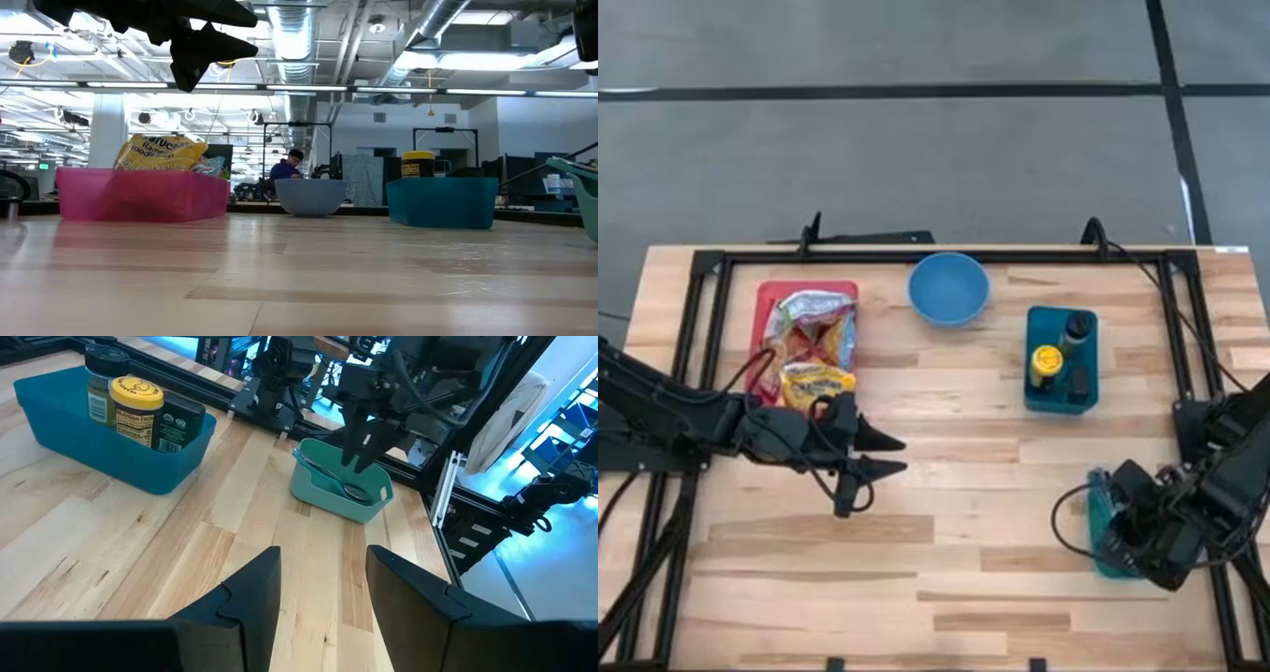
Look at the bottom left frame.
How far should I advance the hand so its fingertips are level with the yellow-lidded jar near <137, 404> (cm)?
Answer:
Looks like 22.3 centimeters.
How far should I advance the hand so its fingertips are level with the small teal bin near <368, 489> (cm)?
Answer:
Looks like 40.4 centimeters.
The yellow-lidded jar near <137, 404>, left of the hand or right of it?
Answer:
I'm going with left.
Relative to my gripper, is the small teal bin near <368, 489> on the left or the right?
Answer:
Confirmed: right.
